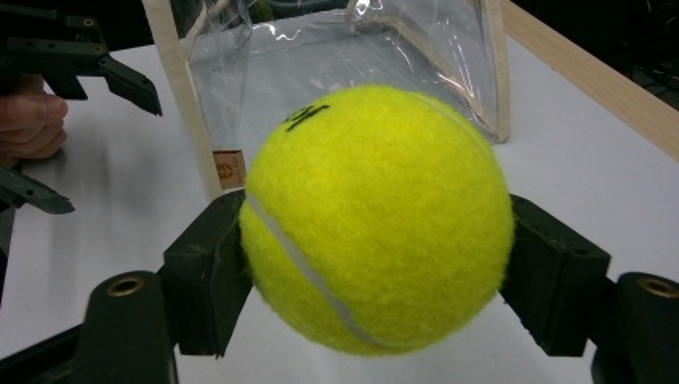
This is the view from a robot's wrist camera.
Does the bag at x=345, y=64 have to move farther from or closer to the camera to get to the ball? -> closer
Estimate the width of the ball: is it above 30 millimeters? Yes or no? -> yes
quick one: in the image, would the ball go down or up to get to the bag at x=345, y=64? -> up
